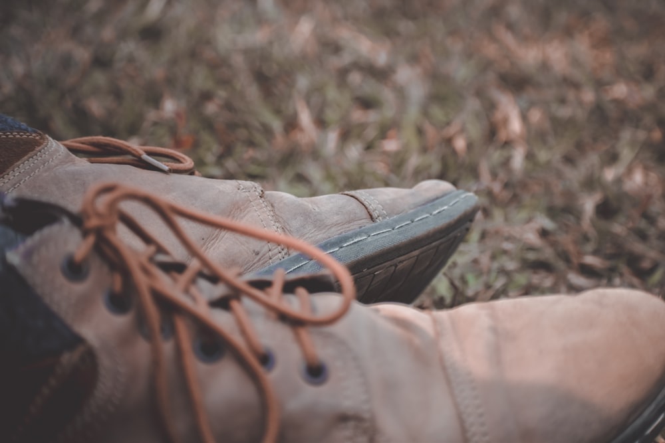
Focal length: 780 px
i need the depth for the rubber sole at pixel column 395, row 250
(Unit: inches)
14.7 in, roughly.
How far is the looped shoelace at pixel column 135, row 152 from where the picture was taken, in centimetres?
Maybe 37.0 cm.
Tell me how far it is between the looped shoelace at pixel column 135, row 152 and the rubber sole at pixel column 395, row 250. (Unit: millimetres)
Just about 133 mm.
